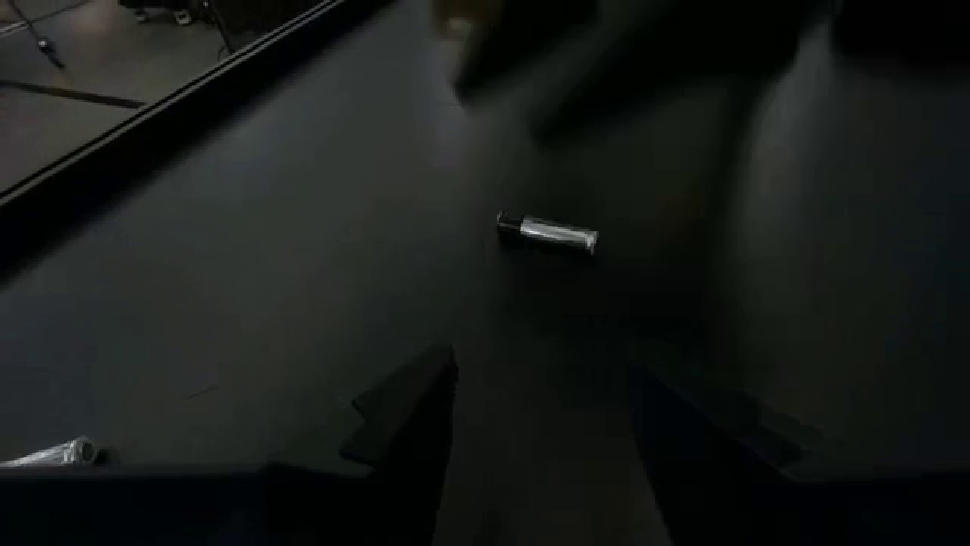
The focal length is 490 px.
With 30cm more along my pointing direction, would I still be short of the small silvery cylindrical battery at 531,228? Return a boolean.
false
